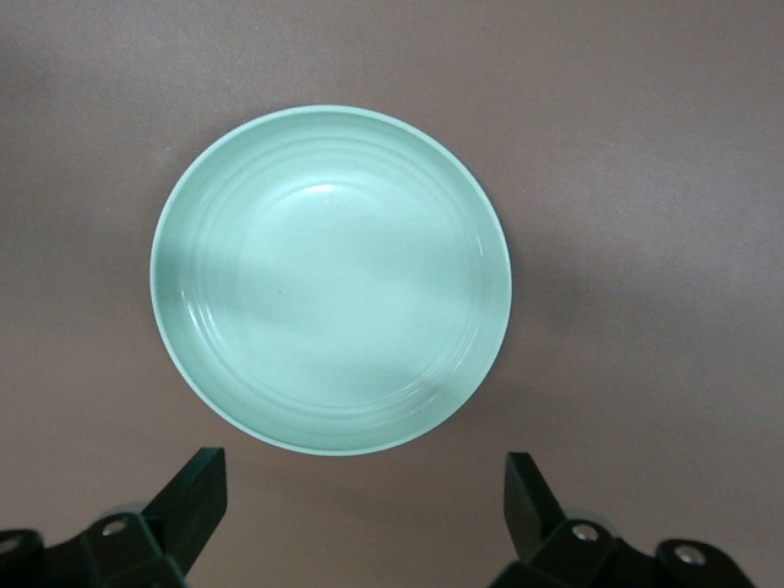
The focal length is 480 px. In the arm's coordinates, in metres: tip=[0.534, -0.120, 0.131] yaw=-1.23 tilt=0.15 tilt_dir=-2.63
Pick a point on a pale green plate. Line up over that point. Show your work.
Pale green plate: pixel (331, 276)
Going straight down, the gripper lands at: (373, 349)
Offset right in the picture ≈ -0.024 m
Offset up in the picture ≈ 0.047 m
Picture right, in the arm's axes = (cos(yaw), sin(yaw)) = (cos(-1.23), sin(-1.23)) = (0.334, -0.942)
Picture up, in the arm's axes = (-sin(yaw), cos(yaw)) = (0.942, 0.334)
Move = offset right × picture right + offset up × picture up = -0.024 × (0.334, -0.942) + 0.047 × (0.942, 0.334) = (0.036, 0.038) m
Target = tip + move = (0.534, -0.120) + (0.036, 0.038) = (0.570, -0.082) m
Distance to move = √(0.036² + 0.038²) = 0.052 m
Lined up to begin with (within 0.02 m)? 0.052 ≥ 0.02, so no
